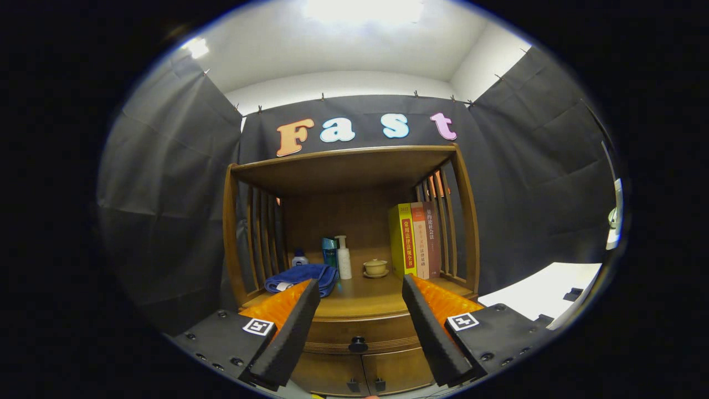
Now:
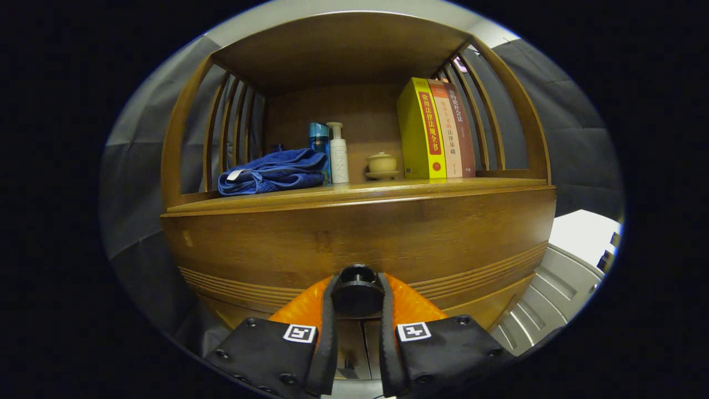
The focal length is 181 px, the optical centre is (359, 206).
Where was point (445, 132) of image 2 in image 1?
[418, 250]
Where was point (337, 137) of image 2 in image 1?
[342, 247]
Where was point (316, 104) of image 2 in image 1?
[324, 212]
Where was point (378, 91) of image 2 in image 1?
[373, 200]
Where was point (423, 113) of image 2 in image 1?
[403, 238]
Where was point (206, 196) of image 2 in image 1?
[259, 292]
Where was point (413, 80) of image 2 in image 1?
[399, 206]
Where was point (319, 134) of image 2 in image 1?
[330, 247]
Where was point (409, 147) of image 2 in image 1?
[394, 254]
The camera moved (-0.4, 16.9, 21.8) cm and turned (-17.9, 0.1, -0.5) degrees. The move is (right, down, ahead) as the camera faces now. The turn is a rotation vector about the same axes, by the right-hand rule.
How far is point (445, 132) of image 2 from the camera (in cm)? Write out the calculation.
In image 1: (418, 250)
Lens distortion: too large to triangulate
Depth by eye ≈ 32.4 cm
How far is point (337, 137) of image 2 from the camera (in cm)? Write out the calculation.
In image 1: (342, 247)
Lens distortion: too large to triangulate
Depth by eye ≈ 45.2 cm
